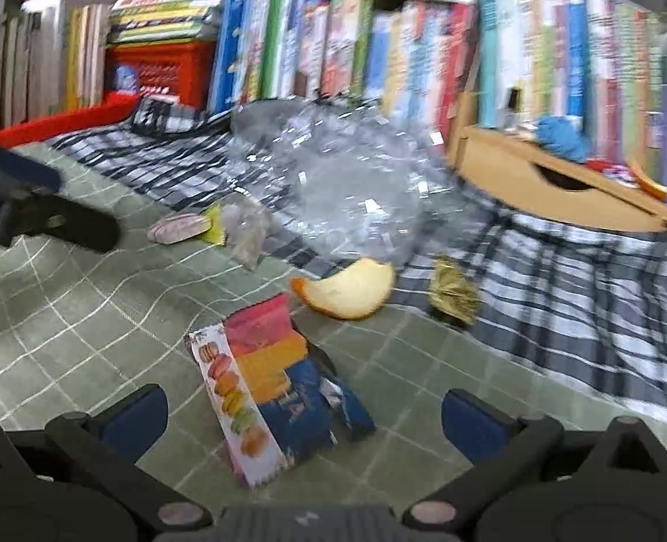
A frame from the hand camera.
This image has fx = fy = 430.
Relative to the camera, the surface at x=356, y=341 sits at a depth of 0.236 meters.
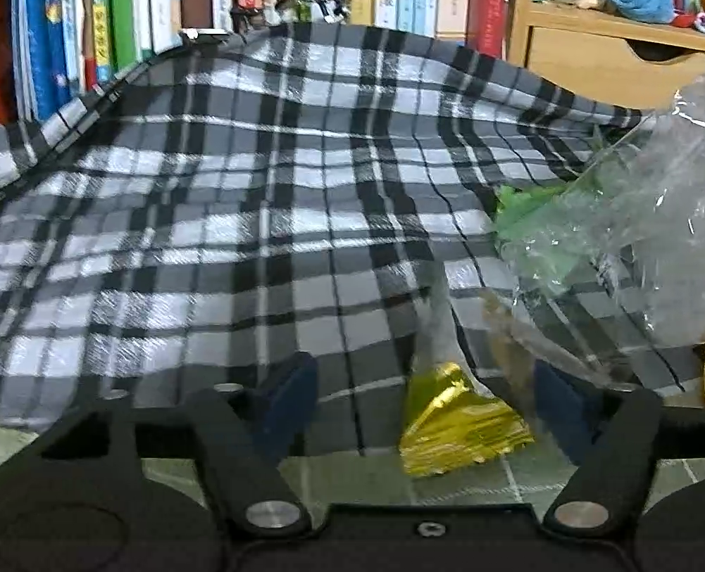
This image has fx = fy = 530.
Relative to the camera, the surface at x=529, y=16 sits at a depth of 0.317 meters.
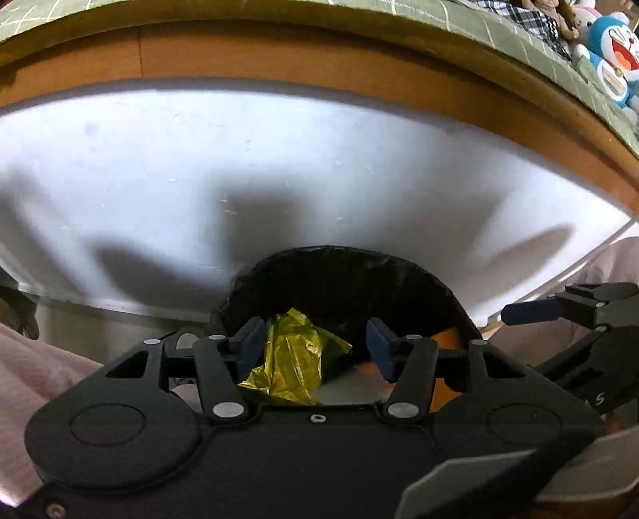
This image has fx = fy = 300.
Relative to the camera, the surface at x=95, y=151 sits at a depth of 0.224 meters.
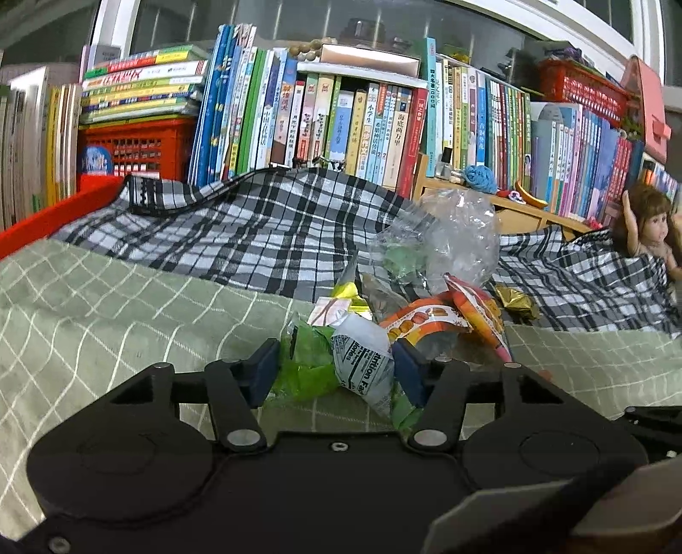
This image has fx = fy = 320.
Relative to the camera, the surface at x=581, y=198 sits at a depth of 0.495 meters.
